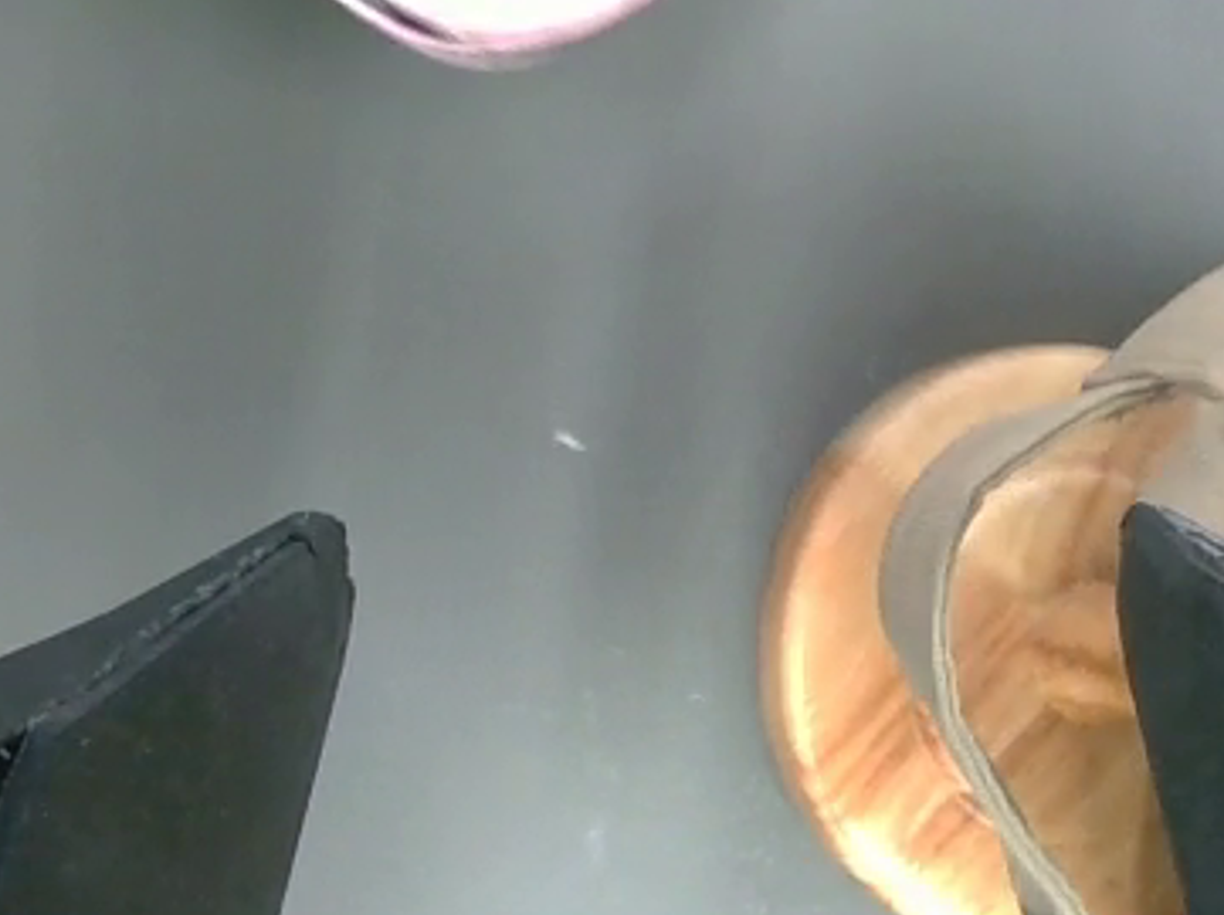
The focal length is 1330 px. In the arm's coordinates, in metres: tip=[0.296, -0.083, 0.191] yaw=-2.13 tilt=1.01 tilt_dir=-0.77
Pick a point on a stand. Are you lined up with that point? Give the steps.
Stand: pixel (856, 648)
Where the gripper would land if lowered vertically: (507, 529)
Error right in the picture ≈ 0.080 m
Error up in the picture ≈ -0.029 m
Picture right, in the arm's axes = (cos(yaw), sin(yaw)) = (cos(-2.13), sin(-2.13)) = (-0.531, -0.848)
Picture up, in the arm's axes = (-sin(yaw), cos(yaw)) = (0.848, -0.531)
Move = error right × picture right + error up × picture up = 0.080 × (-0.531, -0.848) + (-0.029) × (0.848, -0.531) = (-0.067, -0.052) m
New position = tip + move = (0.296, -0.083) + (-0.067, -0.052) = (0.229, -0.135) m
Distance to move = √((-0.067)² + (-0.052)²) = 0.085 m
Lined up (within 0.02 m)? 0.085 ≥ 0.02, so no
